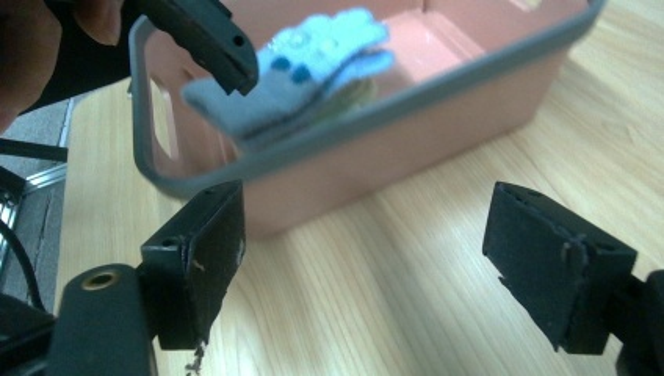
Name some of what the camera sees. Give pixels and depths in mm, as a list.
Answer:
- bin wall (406, 149): 208 mm
- cloth (313, 63): 217 mm

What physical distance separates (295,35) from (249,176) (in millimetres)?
126

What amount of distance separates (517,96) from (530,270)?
6.54 inches

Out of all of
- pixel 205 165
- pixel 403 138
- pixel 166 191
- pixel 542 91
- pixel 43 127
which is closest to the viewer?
pixel 166 191

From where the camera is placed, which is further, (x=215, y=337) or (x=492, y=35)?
(x=492, y=35)

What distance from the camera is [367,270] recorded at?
211 millimetres

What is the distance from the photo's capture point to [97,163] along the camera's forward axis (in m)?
0.307

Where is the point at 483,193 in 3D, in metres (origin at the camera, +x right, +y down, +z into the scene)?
(0.100, 0.003, 0.223)

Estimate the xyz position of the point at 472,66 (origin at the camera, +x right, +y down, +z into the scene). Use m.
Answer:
(0.069, -0.060, 0.166)

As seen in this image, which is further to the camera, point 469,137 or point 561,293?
point 469,137

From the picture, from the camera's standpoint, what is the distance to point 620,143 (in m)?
0.223

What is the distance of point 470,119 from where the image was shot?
0.209 metres

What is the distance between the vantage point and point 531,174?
0.223m

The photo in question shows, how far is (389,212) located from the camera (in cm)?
22.9

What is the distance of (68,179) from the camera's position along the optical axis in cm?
30.3

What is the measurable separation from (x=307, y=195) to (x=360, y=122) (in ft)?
0.204

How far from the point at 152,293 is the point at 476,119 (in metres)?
0.204

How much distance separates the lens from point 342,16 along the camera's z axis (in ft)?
0.786
